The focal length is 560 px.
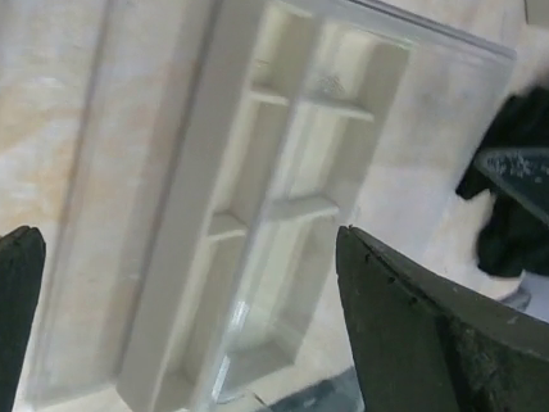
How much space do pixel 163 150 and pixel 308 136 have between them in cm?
10.2

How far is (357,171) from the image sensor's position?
39.1 centimetres

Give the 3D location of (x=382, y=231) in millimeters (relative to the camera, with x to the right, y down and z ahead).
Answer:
(87, 20, 481)

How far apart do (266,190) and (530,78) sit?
0.37 meters

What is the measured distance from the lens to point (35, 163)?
0.22 metres

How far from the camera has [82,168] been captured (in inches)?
9.36

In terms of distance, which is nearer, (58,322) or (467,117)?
(58,322)

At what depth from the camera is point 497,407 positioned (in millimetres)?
78

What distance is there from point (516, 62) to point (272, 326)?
329 mm

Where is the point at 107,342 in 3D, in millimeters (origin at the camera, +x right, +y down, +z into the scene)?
(-92, 74, 298)

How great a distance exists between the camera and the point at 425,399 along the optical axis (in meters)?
0.10

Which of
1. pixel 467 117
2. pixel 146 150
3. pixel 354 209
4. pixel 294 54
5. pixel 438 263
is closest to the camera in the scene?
pixel 146 150

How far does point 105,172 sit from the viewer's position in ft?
0.81

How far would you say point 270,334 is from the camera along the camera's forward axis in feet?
1.29

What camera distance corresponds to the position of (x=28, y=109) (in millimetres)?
207

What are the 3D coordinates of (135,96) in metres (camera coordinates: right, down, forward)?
(-0.063, -0.049, 0.242)

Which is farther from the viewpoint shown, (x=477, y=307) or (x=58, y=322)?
(x=58, y=322)

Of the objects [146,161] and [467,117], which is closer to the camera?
[146,161]

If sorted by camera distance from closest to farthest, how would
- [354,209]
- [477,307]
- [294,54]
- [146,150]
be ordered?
[477,307], [146,150], [294,54], [354,209]

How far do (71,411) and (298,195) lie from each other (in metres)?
0.18

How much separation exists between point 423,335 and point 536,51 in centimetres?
52.5

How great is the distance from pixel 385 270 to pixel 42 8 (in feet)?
0.52

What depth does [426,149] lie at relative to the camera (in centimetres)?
47.1
